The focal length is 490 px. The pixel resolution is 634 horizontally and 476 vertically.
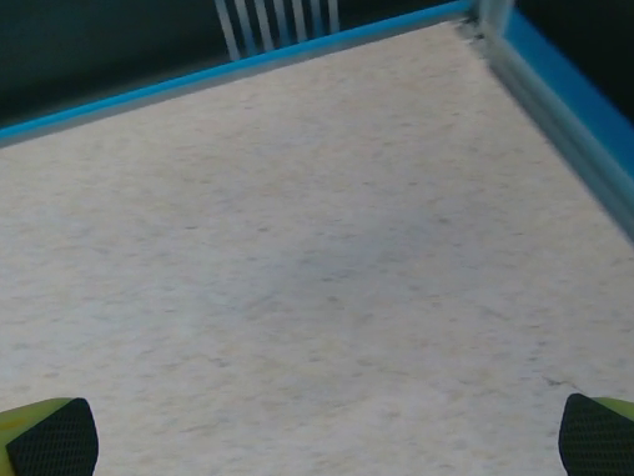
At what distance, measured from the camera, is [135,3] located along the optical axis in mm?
437

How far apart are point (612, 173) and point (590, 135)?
42mm

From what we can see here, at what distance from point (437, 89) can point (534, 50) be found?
0.387 ft

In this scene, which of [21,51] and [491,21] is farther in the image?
[491,21]

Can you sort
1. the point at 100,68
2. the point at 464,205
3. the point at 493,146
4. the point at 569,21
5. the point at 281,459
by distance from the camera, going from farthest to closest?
the point at 100,68, the point at 569,21, the point at 493,146, the point at 464,205, the point at 281,459

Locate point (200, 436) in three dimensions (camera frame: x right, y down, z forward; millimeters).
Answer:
(-71, 121, 295)

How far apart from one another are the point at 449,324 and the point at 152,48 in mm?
376

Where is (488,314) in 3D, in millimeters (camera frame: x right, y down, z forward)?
(114, 50, 321)

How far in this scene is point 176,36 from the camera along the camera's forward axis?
18.58 inches

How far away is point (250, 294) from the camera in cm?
34.7

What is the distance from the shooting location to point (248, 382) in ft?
1.02

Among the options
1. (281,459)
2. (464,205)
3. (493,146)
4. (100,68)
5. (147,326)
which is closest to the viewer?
(281,459)

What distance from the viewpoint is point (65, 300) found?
0.36 metres

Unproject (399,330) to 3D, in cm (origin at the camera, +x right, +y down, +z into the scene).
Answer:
(5.5, 6.1, 32.1)

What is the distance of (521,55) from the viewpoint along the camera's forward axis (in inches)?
18.74

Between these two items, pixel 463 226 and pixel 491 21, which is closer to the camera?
pixel 463 226

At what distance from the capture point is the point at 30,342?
1.122 feet

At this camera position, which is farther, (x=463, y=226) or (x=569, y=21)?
(x=569, y=21)

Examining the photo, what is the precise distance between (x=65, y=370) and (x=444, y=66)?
408mm

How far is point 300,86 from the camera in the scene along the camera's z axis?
1.532ft

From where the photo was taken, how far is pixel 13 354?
1.112 feet

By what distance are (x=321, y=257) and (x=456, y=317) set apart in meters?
0.10

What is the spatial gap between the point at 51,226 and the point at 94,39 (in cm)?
18.1
